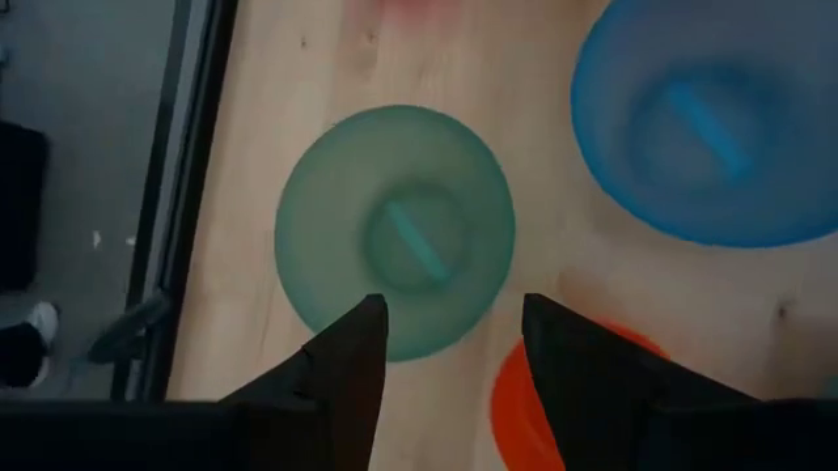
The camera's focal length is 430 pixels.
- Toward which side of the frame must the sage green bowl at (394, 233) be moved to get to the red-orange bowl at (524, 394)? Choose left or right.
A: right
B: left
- A
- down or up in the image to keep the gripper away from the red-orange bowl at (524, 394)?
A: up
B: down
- A
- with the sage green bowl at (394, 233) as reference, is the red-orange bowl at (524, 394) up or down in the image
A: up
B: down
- B
